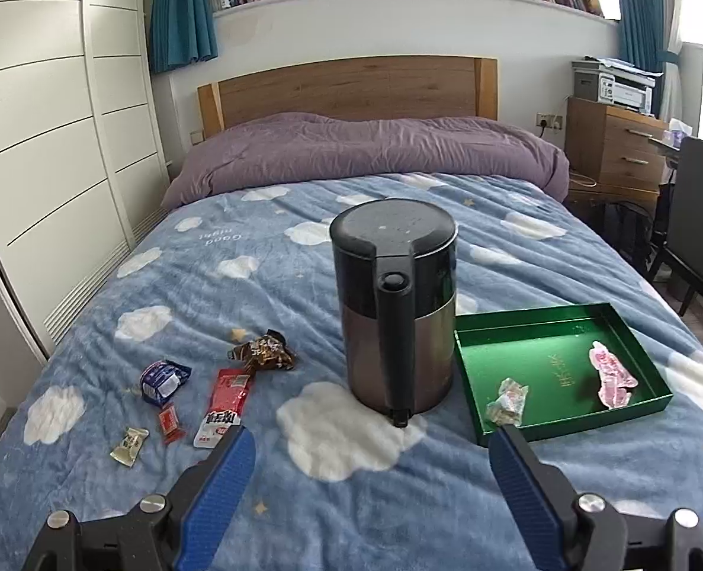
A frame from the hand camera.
* **the point at <163, 97> distance from viewpoint:** 171.4 centimetres
* **the point at <242, 131>/the point at <212, 216> farther from lens:** The point at <242, 131>
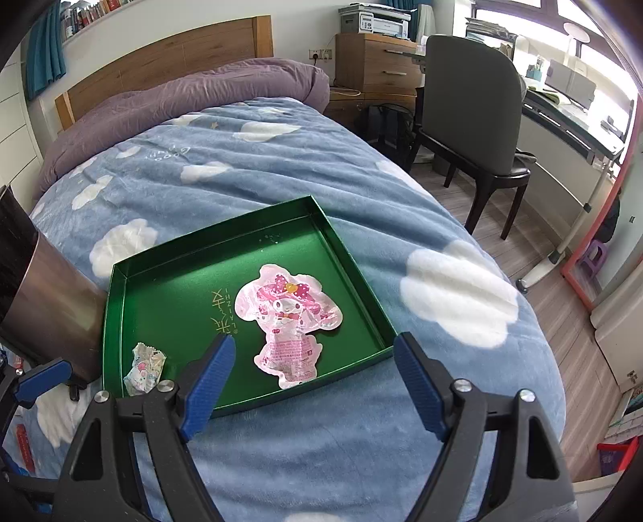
* **the point at <375, 286> distance from viewpoint:** 26.3 centimetres
* **the point at <455, 405>/the point at <408, 239> farther from lens:** The point at <408, 239>
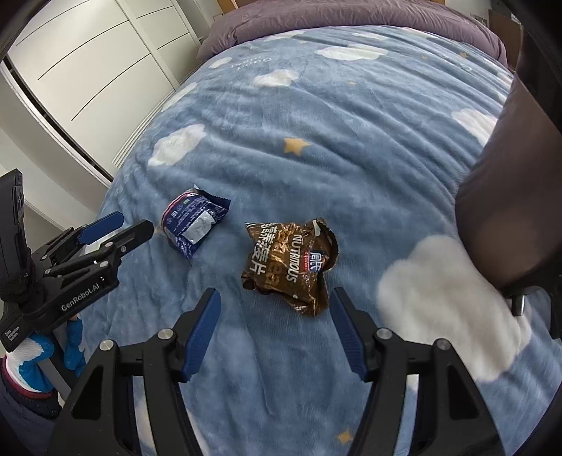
* **the point at <345, 108> distance from viewpoint:** 25.9 centimetres
* **the point at <409, 207>/the point at <209, 158> farther from lens:** The point at <209, 158>
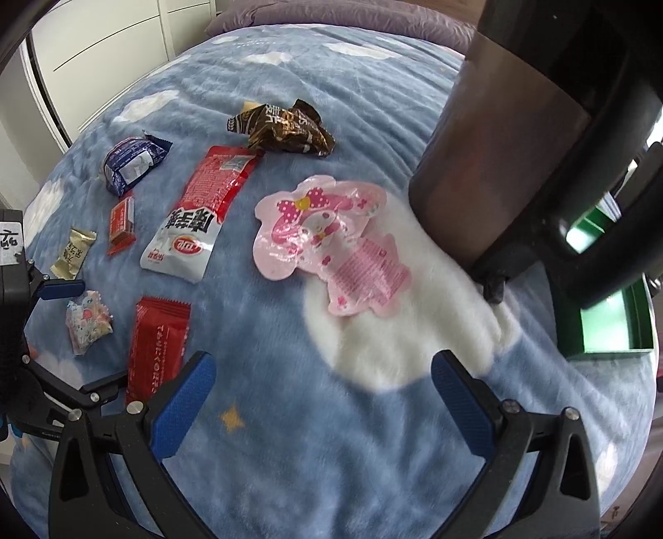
* **the point at <217, 329> distance from viewpoint:** 14.9 centimetres
* **the point at <284, 159>/the point at <374, 255> farther from lens:** The point at <284, 159>
